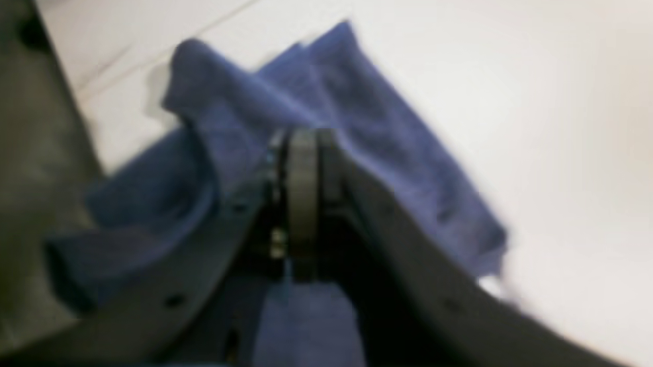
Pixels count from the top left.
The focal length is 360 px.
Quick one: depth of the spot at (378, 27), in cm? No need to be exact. 24 cm
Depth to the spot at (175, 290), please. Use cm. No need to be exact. 6 cm
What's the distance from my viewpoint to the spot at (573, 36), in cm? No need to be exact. 23 cm
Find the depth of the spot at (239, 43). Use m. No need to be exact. 0.25 m
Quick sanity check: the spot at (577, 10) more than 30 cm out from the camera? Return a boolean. False
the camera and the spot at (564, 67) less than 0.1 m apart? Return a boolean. False
